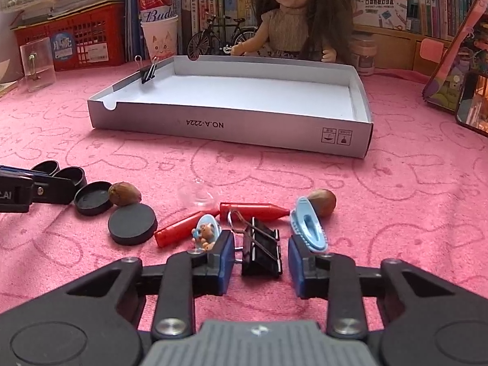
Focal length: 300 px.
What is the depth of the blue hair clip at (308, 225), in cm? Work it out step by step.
True span: about 1.8 cm
Edges: (293, 231), (319, 221)
Span in the image = sqrt((319 - 293)^2 + (231 - 221)^2) = 28 px
Depth = focal length * true span / span in the image = 300 * 1.8 / 28 = 19.3 cm
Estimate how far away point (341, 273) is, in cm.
8.2
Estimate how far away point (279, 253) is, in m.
0.164
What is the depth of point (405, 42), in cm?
52.1
